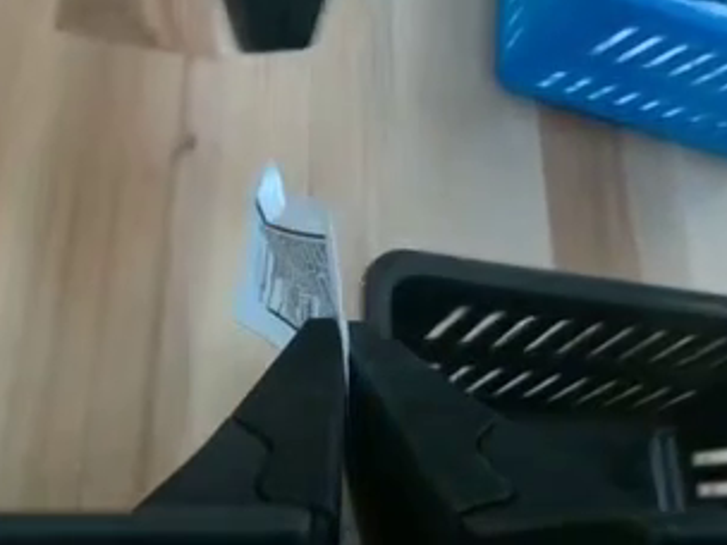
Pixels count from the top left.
How far is pixel (x=446, y=266) from where the picture was taken? Report lengths in cm.
12.8 centimetres

Measure pixel (x=472, y=495) to pixel (x=446, y=266), straight line. Report lengths in cm.
6.7 centimetres

Pixel (x=472, y=495) or pixel (x=80, y=111), which one's closer?
Pixel (x=472, y=495)

